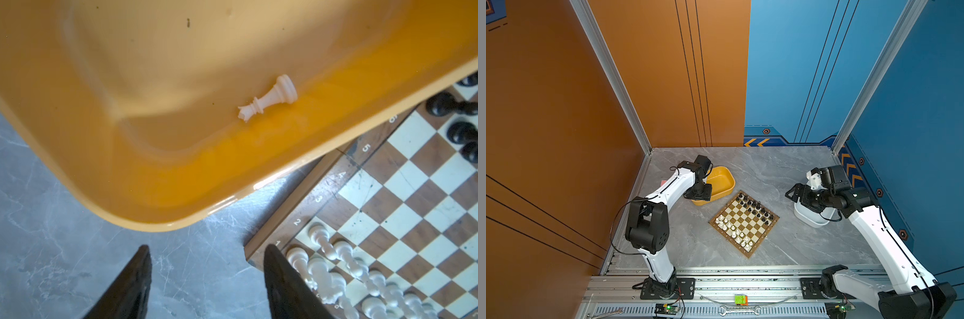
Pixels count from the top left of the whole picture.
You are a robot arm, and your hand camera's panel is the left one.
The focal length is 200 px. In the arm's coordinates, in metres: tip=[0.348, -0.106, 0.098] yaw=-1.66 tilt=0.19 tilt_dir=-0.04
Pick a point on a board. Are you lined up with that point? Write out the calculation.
Board: at (278, 229)
Going straight down, the gripper lands at: (207, 174)
Error right in the picture ~ 0.061 m
Error up in the picture ~ -0.044 m
Picture right, in the arm's axes = (cos(yaw), sin(yaw)) = (cos(-1.66), sin(-1.66)) = (-0.089, -0.996)
Picture up, in the arm's axes = (-sin(yaw), cos(yaw)) = (0.996, -0.089)
Move = error right * picture right + error up * picture up = 0.061 * (-0.089, -0.996) + (-0.044) * (0.996, -0.089) = (-0.049, -0.057) m
Goal = tip + move = (0.348, -0.106) + (-0.049, -0.057) = (0.299, -0.163) m
Length of the move = sqrt((-0.049)**2 + (-0.057)**2) = 0.075 m
Lined up (within 0.02 m)? 0.075 >= 0.02, so no
